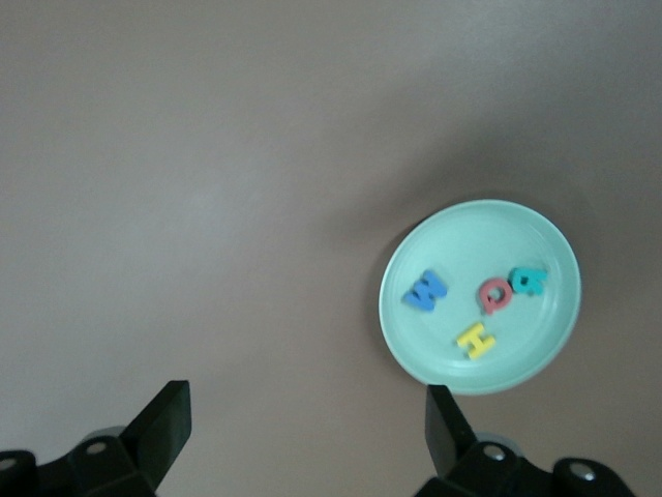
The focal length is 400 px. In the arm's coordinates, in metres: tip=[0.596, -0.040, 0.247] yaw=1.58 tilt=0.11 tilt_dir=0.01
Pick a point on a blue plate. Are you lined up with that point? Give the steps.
Blue plate: pixel (472, 242)
Where the gripper would land: (324, 266)
Gap right in the picture ≈ 0.150 m
Gap up in the picture ≈ 0.022 m
Picture right, in the arm's axes = (cos(yaw), sin(yaw)) = (cos(1.58), sin(1.58)) = (-0.009, 1.000)
Picture up, in the arm's axes = (-sin(yaw), cos(yaw)) = (-1.000, -0.009)
Move = gap right * picture right + gap up * picture up = 0.150 * (-0.009, 1.000) + 0.022 * (-1.000, -0.009) = (-0.023, 0.150) m
Goal = tip + move = (0.596, -0.040) + (-0.023, 0.150) = (0.573, 0.110) m
Distance to move = sqrt((-0.023)^2 + 0.150^2) = 0.152 m
Lined up (within 0.02 m)? 0.152 >= 0.02, so no
